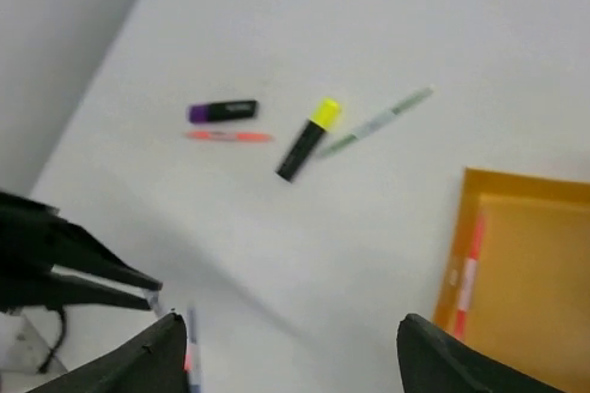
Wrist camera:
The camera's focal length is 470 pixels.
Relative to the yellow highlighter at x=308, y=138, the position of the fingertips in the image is lower.
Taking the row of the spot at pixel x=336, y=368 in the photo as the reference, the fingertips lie above it.
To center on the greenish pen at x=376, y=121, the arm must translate right.
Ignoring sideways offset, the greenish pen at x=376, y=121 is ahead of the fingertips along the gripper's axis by 37 centimeters.
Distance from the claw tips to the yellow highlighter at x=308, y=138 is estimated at 43 centimeters.
